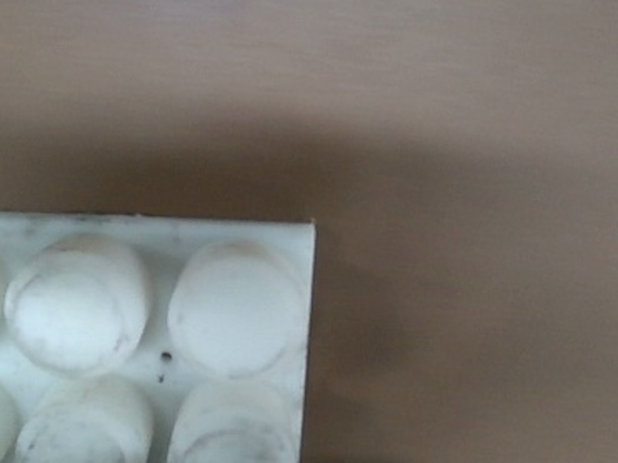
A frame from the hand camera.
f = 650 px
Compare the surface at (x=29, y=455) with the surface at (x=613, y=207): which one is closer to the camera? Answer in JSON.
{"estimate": "surface at (x=29, y=455)"}
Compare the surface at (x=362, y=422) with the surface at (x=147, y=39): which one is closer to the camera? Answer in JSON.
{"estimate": "surface at (x=147, y=39)"}
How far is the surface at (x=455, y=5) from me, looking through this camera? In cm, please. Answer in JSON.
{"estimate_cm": 14.2}
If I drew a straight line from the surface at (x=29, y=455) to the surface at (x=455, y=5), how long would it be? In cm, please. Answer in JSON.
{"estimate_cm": 13.0}
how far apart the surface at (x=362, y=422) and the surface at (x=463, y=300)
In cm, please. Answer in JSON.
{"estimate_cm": 3.9}
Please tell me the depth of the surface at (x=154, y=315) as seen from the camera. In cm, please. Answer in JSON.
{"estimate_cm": 13.8}
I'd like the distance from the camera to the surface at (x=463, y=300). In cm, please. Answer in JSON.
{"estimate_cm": 15.5}
